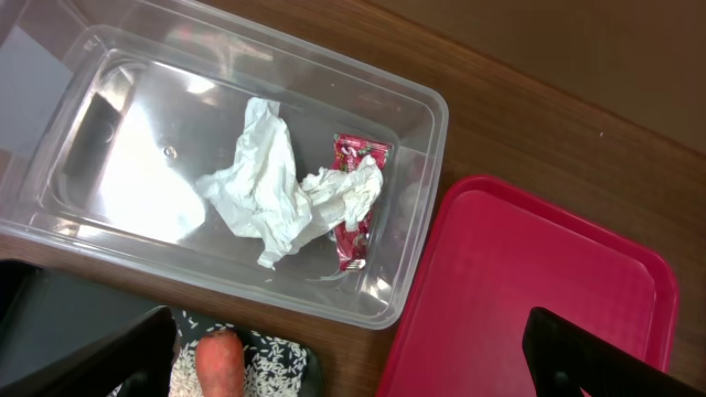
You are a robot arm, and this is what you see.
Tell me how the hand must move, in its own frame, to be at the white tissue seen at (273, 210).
You'd move 0.068 m to the left, 0.070 m down and 0.200 m forward.
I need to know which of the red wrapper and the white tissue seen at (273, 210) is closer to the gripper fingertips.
The white tissue sits closer.
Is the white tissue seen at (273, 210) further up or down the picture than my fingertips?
The white tissue seen at (273, 210) is further up in the picture.
